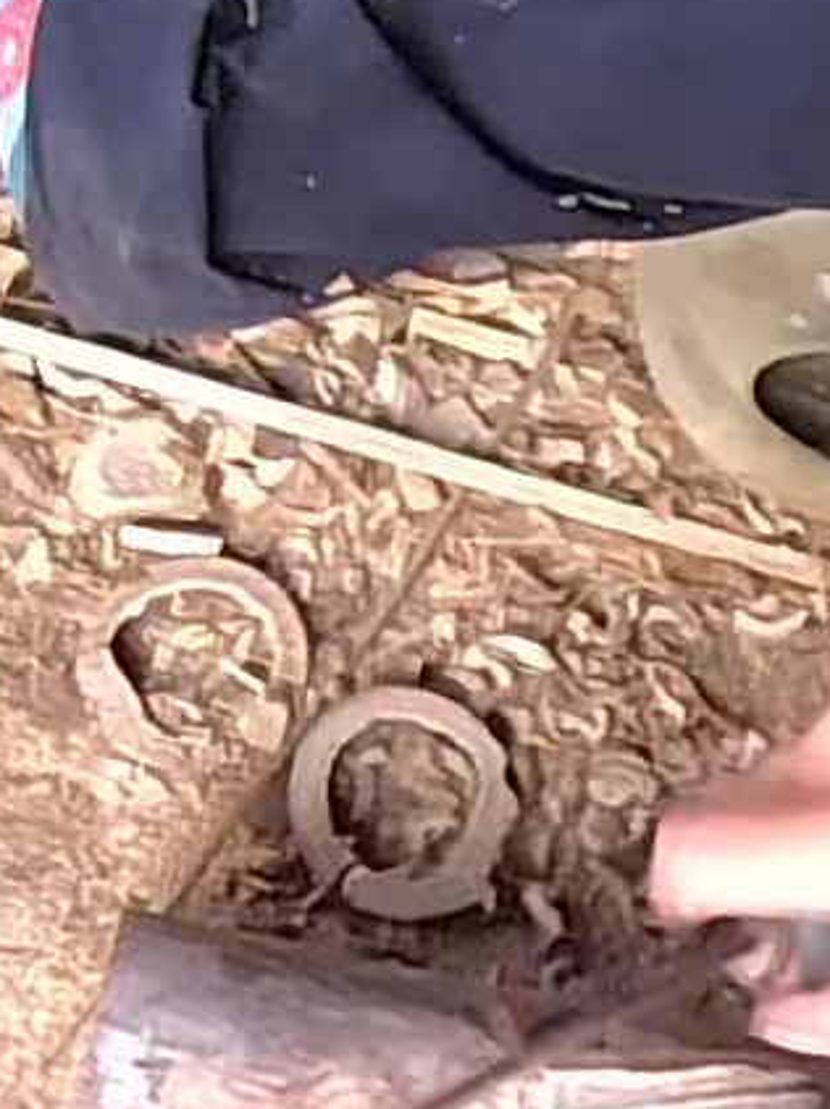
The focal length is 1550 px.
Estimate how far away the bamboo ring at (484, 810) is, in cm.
46.9
